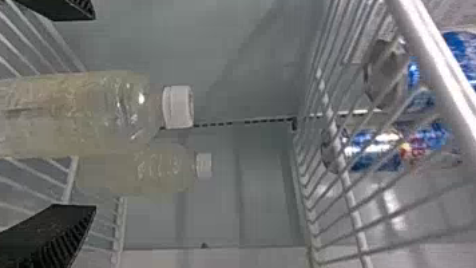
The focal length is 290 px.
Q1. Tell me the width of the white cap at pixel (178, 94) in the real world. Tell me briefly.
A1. Width-wise, the white cap at pixel (178, 94) comes in at 0.022 metres.

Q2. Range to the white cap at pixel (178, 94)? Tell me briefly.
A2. The distance from the camera to the white cap at pixel (178, 94) is 0.198 metres.

